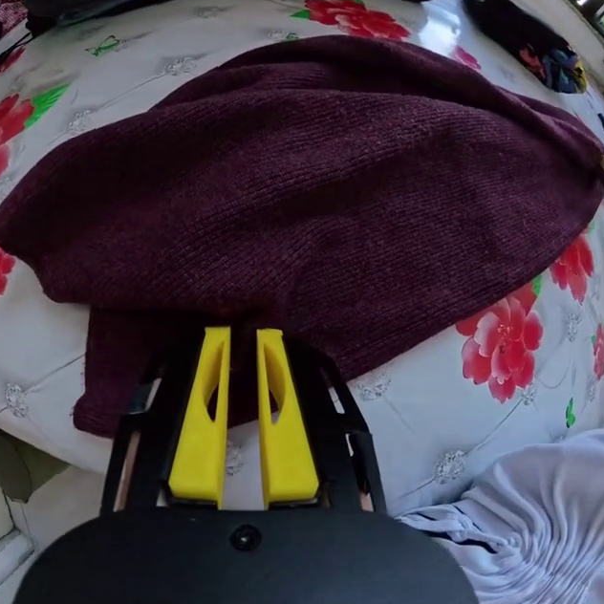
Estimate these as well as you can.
distance camera to the point at (482, 425): 0.208 m
the point at (294, 540) camera distance: 0.042 m
the point at (456, 427) camera distance: 0.203 m
